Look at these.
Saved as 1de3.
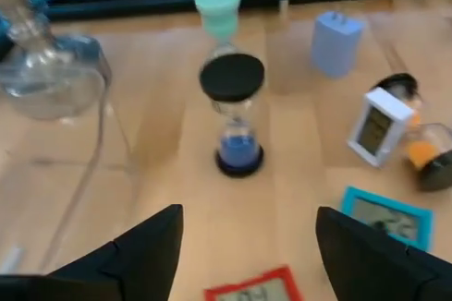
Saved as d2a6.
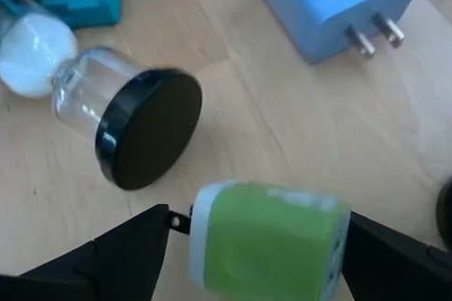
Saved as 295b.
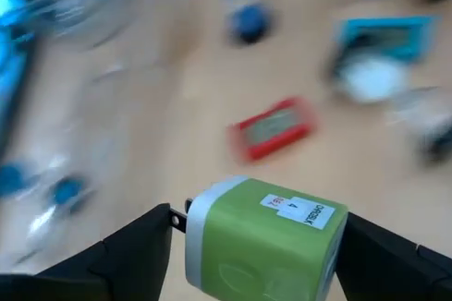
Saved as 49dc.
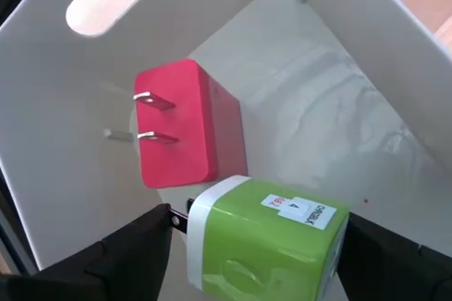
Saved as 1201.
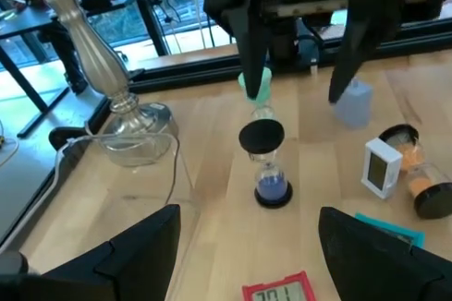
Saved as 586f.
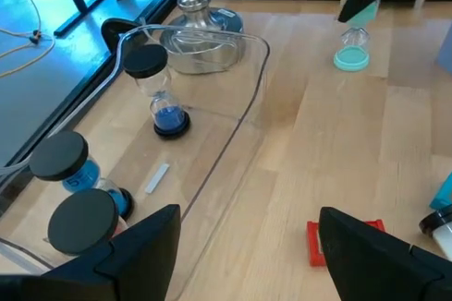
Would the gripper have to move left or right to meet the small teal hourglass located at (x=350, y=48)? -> right
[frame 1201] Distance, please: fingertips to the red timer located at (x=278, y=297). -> 0.196 m
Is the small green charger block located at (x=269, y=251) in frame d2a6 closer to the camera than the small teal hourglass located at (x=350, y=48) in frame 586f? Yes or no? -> yes
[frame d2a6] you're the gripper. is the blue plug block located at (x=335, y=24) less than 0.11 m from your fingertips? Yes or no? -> yes
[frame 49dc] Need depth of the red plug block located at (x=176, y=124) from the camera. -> 0.112 m
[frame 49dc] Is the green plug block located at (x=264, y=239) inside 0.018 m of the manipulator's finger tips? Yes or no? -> no
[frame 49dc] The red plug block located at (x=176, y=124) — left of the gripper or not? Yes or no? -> yes
